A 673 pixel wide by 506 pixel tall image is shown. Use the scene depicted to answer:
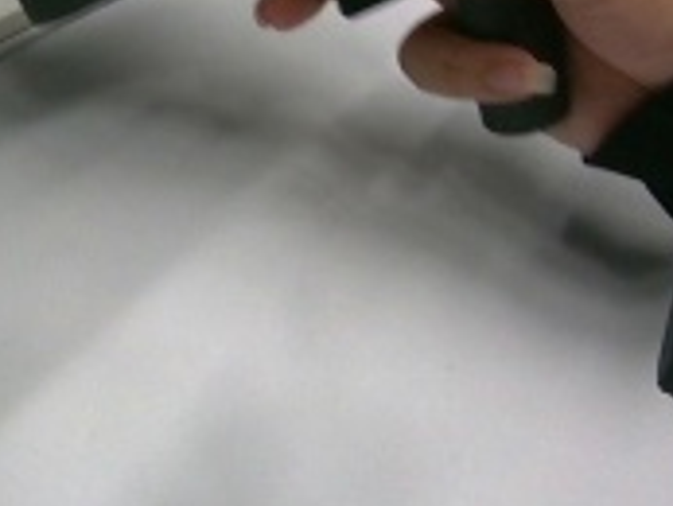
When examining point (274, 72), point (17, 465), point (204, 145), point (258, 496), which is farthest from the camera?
point (274, 72)

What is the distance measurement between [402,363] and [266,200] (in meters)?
0.062

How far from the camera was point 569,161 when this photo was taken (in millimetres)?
345

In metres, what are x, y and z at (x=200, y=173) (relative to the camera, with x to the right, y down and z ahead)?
(-0.041, -0.024, 0.250)

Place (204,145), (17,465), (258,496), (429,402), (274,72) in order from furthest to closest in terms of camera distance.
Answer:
1. (274,72)
2. (204,145)
3. (429,402)
4. (258,496)
5. (17,465)

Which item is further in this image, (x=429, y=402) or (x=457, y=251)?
(x=457, y=251)

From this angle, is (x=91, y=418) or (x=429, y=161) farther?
(x=429, y=161)

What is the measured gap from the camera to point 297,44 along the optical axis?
1.054 feet

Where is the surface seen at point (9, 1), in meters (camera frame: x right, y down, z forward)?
(-0.102, -0.079, 0.248)

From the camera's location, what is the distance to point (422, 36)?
0.807 feet

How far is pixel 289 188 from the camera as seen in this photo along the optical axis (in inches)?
10.38

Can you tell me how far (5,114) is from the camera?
231mm

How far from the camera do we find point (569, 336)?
0.273 m

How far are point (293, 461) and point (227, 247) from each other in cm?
6.4

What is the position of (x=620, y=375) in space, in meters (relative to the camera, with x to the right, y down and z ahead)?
(0.081, 0.035, 0.269)

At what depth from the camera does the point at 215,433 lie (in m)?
0.194

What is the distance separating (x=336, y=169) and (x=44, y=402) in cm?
13.3

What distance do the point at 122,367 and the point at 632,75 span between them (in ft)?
0.512

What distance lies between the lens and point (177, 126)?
0.855 ft

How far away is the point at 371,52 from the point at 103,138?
0.136 meters

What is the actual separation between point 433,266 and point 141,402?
0.359ft

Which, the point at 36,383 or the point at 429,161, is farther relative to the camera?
the point at 429,161

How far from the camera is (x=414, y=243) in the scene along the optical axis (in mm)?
271
